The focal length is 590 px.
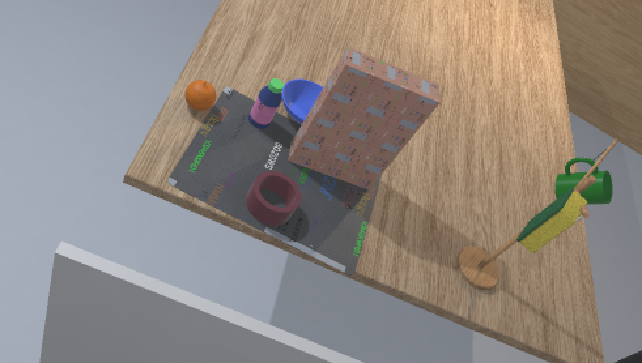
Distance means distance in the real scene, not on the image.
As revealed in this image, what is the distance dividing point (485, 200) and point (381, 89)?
513mm

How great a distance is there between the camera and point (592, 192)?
47.59 inches

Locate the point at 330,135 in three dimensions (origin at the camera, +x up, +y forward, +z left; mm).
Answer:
(94, 1213, -17)

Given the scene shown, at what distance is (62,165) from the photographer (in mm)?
2128

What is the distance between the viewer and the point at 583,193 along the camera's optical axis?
4.003ft

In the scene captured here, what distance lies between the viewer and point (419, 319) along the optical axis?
7.858ft

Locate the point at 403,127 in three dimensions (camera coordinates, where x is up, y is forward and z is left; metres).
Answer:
(0.106, 1.182, -0.160)

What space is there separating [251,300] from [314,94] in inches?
38.70

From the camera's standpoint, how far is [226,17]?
1490 millimetres

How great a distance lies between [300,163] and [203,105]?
24.0 cm

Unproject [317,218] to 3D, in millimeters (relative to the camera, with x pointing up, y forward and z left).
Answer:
(-76, 1218, 9)

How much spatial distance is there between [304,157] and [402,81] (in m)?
0.272

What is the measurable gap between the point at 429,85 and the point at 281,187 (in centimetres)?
34.6

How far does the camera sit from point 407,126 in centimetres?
117.9

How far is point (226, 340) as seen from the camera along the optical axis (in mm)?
877

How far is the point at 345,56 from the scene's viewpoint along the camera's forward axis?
3.613ft

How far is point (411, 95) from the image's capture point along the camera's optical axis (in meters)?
1.122
